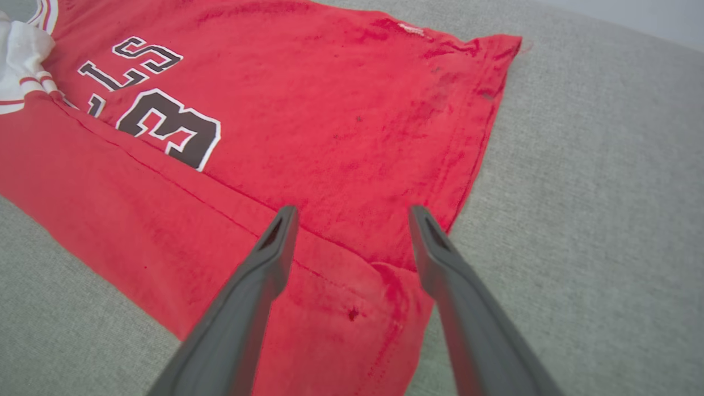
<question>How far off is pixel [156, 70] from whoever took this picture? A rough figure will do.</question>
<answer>21cm</answer>
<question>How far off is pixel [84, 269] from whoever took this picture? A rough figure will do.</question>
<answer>16cm</answer>
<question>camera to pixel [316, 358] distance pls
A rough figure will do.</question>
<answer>13cm</answer>
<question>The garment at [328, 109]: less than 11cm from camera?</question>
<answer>No</answer>
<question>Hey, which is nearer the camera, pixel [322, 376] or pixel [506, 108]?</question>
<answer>Pixel [322, 376]</answer>
